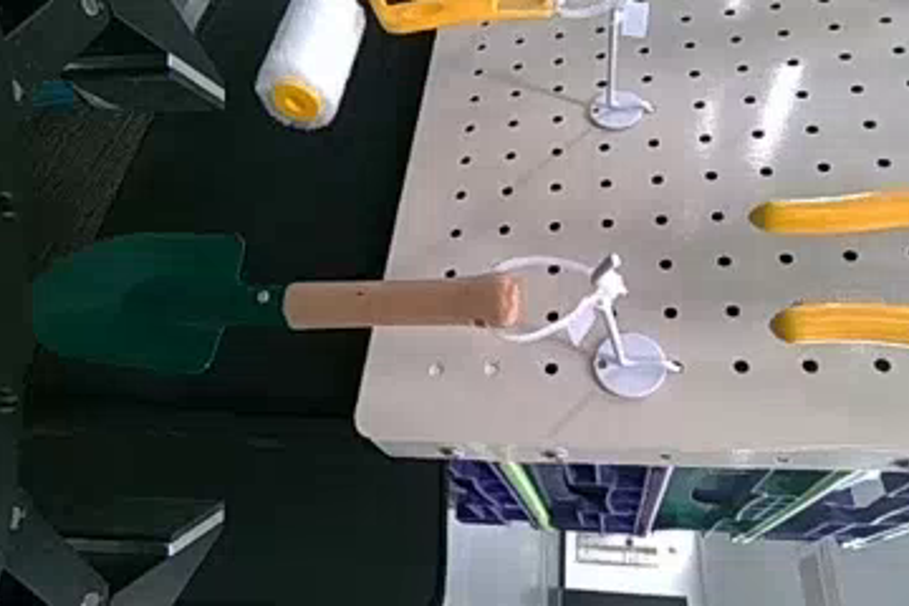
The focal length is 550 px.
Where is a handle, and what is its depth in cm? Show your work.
Position in the image: (465, 301)
Endpoints: (401, 282), (401, 325)
Apparent size = 325 − 282 = 43 px
Physical size ≈ 1.5 cm
Depth = focal length × physical size ÷ apparent size = 550 × 1.5 ÷ 43 = 19.2 cm
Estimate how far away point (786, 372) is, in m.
0.243
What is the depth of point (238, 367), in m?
0.325
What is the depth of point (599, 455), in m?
0.252
